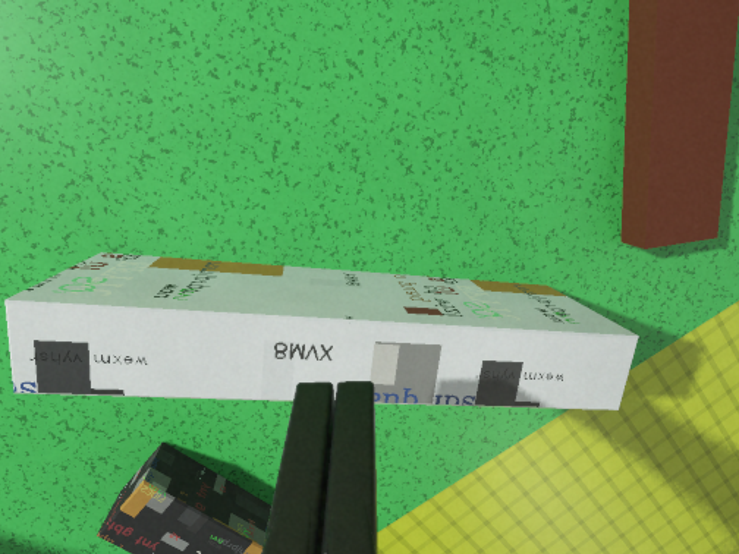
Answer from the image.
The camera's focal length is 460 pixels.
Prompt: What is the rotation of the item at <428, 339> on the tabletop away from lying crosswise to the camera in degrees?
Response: 6

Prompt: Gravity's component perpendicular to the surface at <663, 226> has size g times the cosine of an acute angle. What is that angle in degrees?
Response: 0

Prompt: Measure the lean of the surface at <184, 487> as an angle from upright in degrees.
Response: 0

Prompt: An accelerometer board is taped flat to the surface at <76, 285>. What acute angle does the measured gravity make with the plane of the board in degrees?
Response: 0

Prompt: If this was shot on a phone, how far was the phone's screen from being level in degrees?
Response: 17

